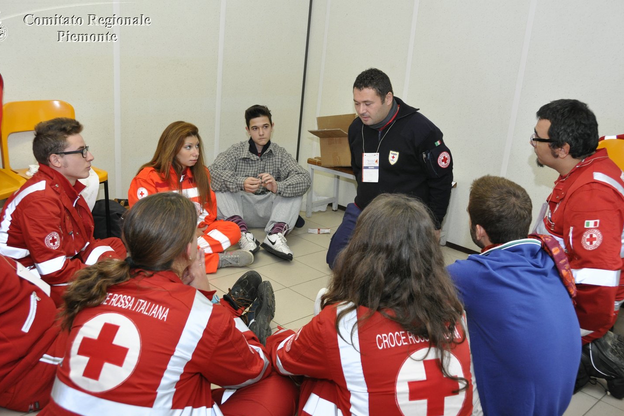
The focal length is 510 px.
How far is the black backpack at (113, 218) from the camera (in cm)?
369.7
